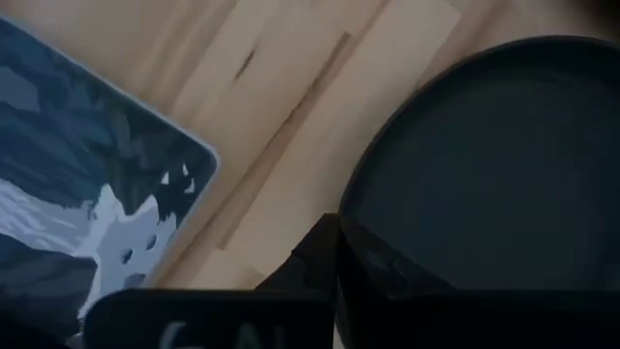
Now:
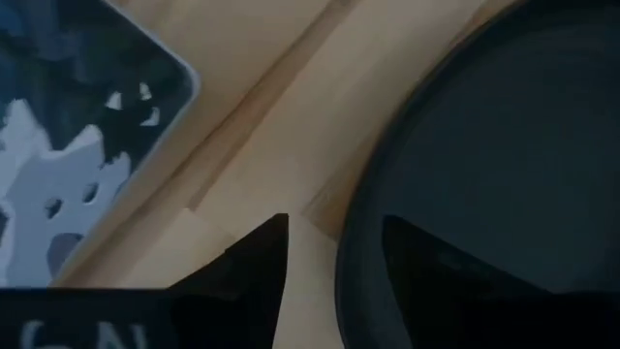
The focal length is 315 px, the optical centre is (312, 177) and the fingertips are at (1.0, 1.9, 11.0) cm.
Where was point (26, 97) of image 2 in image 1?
[109, 182]
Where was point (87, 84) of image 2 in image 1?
[148, 170]
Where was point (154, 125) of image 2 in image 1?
[192, 192]
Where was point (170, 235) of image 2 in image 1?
[207, 269]
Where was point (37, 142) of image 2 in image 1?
[116, 211]
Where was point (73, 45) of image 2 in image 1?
[140, 146]
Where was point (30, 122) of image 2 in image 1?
[113, 198]
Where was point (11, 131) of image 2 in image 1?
[101, 205]
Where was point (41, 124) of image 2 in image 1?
[118, 198]
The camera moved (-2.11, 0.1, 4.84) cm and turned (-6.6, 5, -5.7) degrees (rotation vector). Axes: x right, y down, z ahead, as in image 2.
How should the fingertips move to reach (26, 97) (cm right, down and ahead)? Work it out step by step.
In image 1: (109, 182)
Lens distortion: small
With the camera's turn undone = (109, 182) rotated by (6.6, -5, 5.7) degrees = (68, 122)
Shift in x = 68 - 26 = 42 px
Pixels from centre = 68 - 312 = -244 px
Depth = (focal length * move right - pixels from centre * move ahead) / shift = (315 * (-2.11) - (-244) * 4.84) / 42 = (-664.65 - (-1180.96)) / 42 = 516.31 / 42 = 12.3 cm
Right of the camera ≈ -11.3 cm
Down from the camera ≈ -3.2 cm
Offset = (right, down, depth) - fingertips = (-11.3, -3.2, 12.3) - (1.0, 1.9, 11.0) = (-12.3, -5.1, 1.3) cm
Would closing now pinch that exact spot? no
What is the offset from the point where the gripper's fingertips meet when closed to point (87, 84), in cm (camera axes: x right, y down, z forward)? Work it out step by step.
In image 1: (148, 170)
Lens distortion: small
With the camera's turn undone = (148, 170) rotated by (6.6, -5, 5.7) degrees = (112, 113)
Shift in y = 113 - 84 = 29 px
Pixels from centre = 113 - 177 = -64 px
Depth = (focal length * move down - pixels from centre * move ahead) / shift = (315 * 0.1 - (-64) * 4.84) / 29 = (31.5 - (-309.76)) / 29 = 341.26 / 29 = 11.8 cm
Right of the camera = (x - centre x) * depth / focal length = (87 - 312) * 11.8 / 315 = -8.4 cm
Down from the camera = (y - centre y) * depth / focal length = (84 - 177) * 11.8 / 315 = -3.5 cm
Offset = (right, down, depth) - fingertips = (-8.4, -3.5, 11.8) - (1.0, 1.9, 11.0) = (-9.4, -5.4, 0.8) cm
Would closing now pinch that exact spot? no
